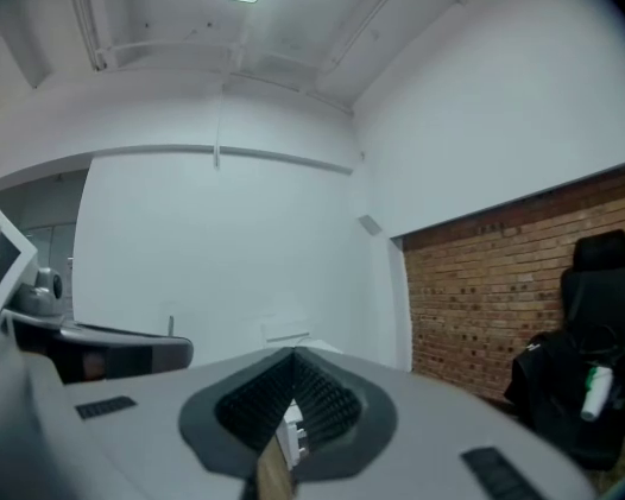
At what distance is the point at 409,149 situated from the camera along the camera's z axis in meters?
1.309

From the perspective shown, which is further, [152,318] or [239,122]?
[239,122]

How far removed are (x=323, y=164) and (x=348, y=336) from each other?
1.477 meters

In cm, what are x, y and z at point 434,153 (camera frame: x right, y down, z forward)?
(91.2, -71.3, 113.2)

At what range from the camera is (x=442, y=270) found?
126.8 centimetres

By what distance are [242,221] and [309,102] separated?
4.876ft

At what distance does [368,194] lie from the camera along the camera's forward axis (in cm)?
162.4

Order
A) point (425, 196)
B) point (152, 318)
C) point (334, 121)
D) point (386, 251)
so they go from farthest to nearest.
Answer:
point (334, 121), point (386, 251), point (425, 196), point (152, 318)

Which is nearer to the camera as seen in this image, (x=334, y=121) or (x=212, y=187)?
(x=212, y=187)

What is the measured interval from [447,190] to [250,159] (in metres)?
1.451

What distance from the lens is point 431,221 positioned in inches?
47.78

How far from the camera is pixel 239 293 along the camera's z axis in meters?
1.060

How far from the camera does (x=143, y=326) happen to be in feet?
2.462

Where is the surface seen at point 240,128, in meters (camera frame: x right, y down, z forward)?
(-0.546, -0.962, 1.200)

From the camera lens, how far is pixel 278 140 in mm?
1333

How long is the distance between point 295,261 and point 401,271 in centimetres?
98.1

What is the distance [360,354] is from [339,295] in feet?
1.872

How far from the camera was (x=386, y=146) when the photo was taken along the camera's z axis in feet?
4.921

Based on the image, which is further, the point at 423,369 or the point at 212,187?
the point at 423,369

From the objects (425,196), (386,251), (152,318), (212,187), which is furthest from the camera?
(386,251)

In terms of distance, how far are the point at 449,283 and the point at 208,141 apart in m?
2.076

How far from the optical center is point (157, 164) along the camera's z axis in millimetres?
930

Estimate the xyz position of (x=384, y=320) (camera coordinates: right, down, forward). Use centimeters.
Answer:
(64.9, 61.9, 150.1)
